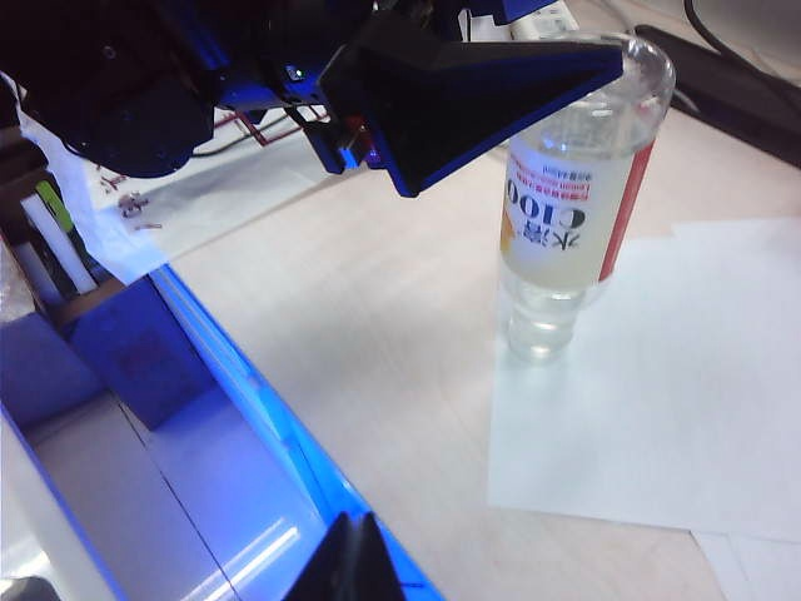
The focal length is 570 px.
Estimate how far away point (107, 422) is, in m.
1.297
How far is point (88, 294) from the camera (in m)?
1.016
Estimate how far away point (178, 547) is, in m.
1.124
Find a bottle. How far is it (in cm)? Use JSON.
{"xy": [577, 163], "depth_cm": 24.0}
